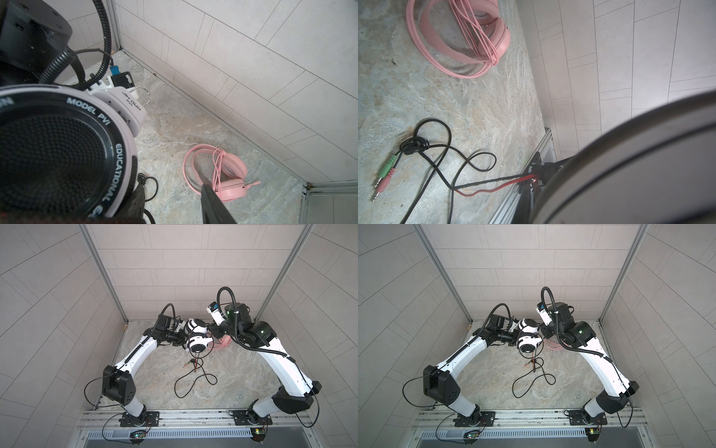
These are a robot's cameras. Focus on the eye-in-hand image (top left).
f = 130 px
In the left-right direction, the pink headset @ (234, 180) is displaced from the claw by 20.7 centimeters to the right.
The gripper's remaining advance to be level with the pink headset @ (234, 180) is 22.3 centimeters.
